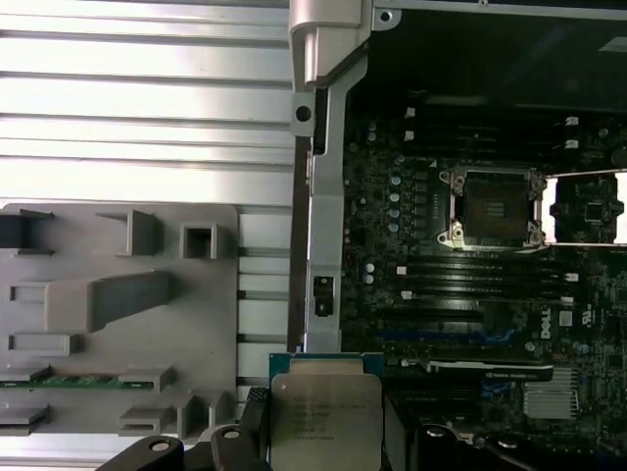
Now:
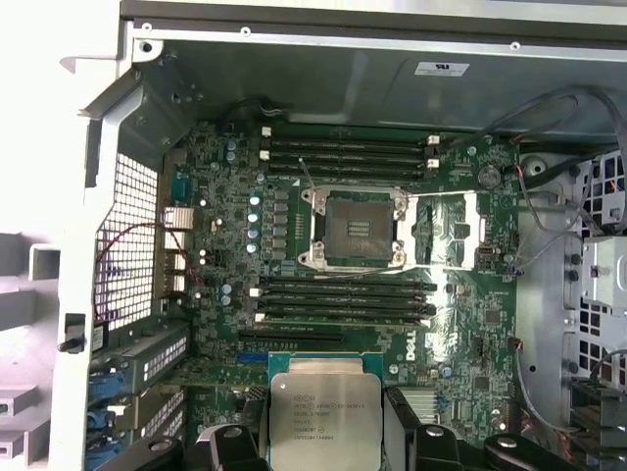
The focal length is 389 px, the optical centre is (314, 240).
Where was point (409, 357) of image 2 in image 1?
[544, 335]
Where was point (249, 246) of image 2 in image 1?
[390, 226]
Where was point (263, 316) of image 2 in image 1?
[410, 293]
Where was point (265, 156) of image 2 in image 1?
[411, 136]
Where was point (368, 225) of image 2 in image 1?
[504, 205]
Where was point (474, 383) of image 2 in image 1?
[608, 361]
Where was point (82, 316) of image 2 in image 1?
[330, 279]
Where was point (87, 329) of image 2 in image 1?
[336, 292]
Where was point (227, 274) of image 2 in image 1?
[366, 253]
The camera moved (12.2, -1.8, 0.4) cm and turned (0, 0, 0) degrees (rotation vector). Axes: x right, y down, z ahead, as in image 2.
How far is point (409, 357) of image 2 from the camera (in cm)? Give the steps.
Same point in image 1: (544, 335)
Lens distortion: small
With the camera's turn undone = (544, 335) rotated by (0, 0, 0) degrees = (544, 335)
Shift in x = 544 - 409 = 135 px
Pixels from centre = 544 - 314 = 230 px
Depth = (focal length * move right - pixels from centre * move ahead) / shift = (389 * 12.2 - 230 * 0.4) / 135 = (4745.8 - 92) / 135 = 4653.8 / 135 = 34.5 cm
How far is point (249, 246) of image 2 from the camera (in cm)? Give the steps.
Same point in image 1: (390, 226)
Lens distortion: small
With the camera's turn undone = (390, 226) rotated by (0, 0, 0) degrees = (390, 226)
Shift in x = 390 - 249 = 141 px
Pixels from centre = 390 - 314 = 76 px
Depth = (focal length * move right - pixels from centre * move ahead) / shift = (389 * 12.2 - 76 * 0.4) / 141 = (4745.8 - 30.4) / 141 = 4715.4 / 141 = 33.4 cm
